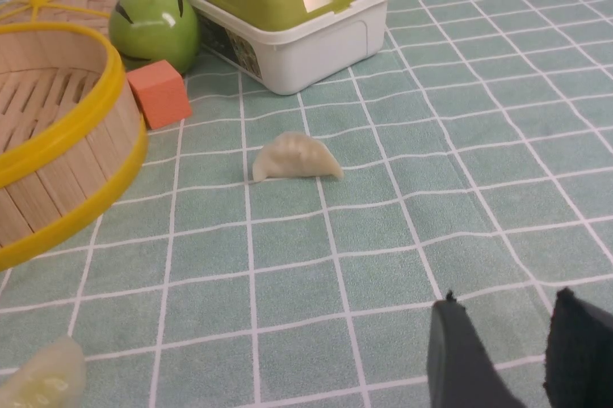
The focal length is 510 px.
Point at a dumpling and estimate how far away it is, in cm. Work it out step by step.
Pixel: (296, 156)
Endpoints: (256, 157), (331, 154)
Size in the image = √((331 - 256)² + (157 - 154)²) = 75 px
Physical size ≈ 5.0 cm
Depth = focal length · physical size / size in the image = 510 · 5.0 / 75 = 34.0 cm
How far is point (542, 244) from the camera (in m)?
0.28
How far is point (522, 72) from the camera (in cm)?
40.9
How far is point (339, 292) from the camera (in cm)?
27.1
